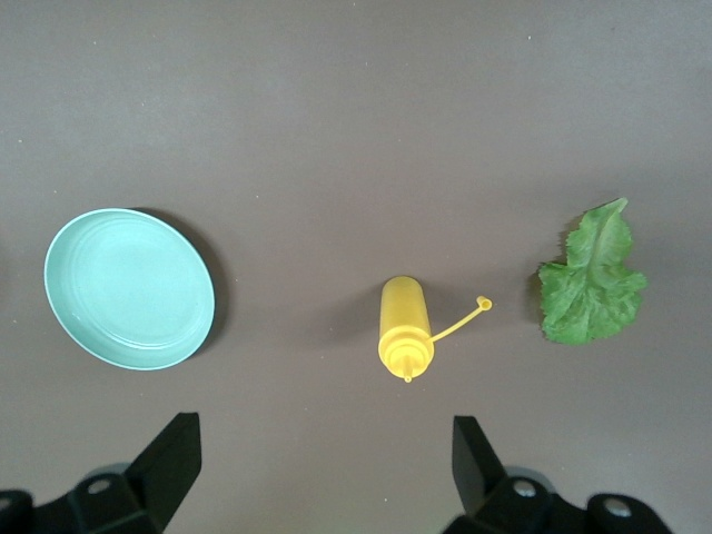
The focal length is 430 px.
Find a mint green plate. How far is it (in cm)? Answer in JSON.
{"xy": [127, 283], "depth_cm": 50.7}
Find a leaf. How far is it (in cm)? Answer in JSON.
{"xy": [590, 294], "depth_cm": 47.8}
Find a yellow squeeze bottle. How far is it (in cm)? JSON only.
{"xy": [406, 345], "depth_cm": 35.4}
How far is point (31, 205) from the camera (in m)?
0.49
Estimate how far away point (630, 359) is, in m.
0.51
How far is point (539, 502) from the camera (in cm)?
9.9
